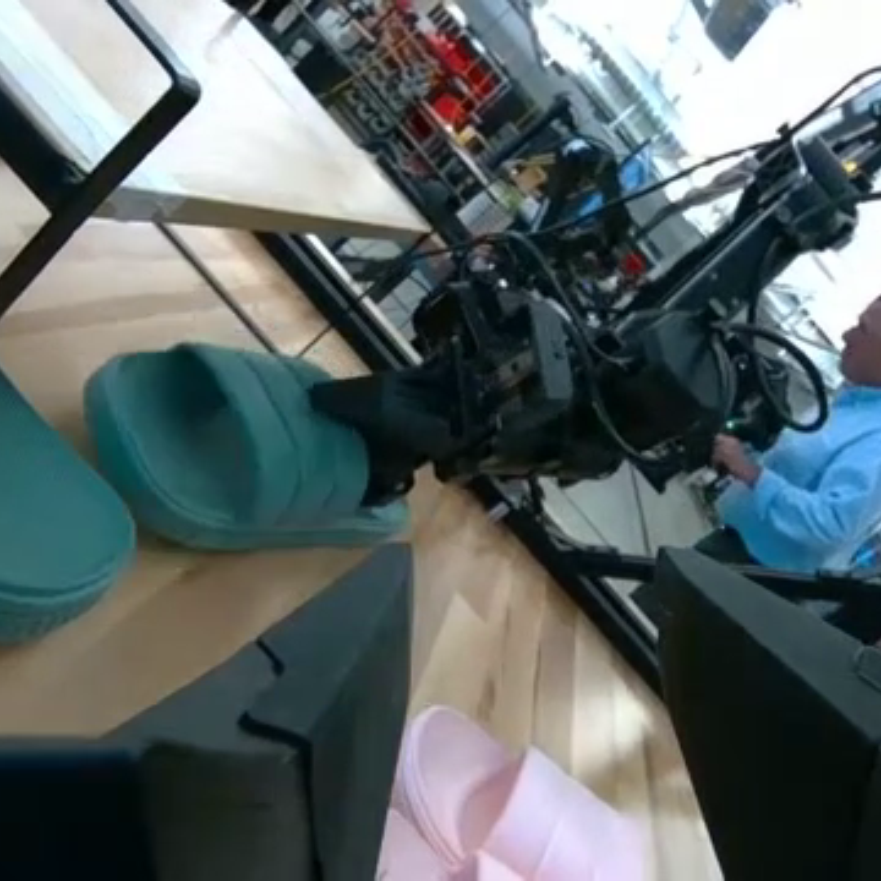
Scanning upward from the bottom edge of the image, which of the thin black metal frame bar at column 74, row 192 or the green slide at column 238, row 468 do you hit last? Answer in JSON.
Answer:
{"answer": "the thin black metal frame bar"}
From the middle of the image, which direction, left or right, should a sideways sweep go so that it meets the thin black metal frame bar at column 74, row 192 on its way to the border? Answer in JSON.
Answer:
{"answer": "left"}
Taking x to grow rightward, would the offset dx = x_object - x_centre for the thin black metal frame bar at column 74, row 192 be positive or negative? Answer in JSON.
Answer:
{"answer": "negative"}
